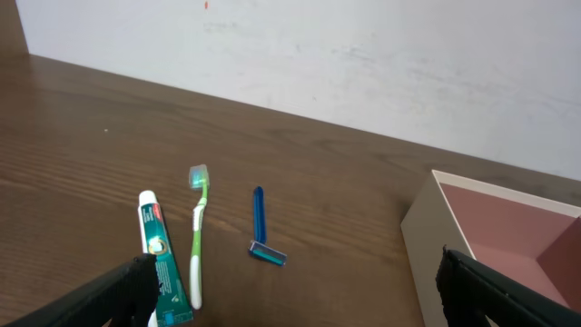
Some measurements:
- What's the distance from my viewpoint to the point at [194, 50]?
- The camera is 56.4 cm from the point at [194, 50].
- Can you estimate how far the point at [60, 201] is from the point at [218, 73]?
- Around 36.8 cm, point to point.
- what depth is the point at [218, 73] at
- It's 58.5 cm away.
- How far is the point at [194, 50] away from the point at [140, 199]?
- Around 36.3 cm.
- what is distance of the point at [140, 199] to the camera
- Maybe 30.7 cm.
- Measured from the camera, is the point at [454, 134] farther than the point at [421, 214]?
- yes
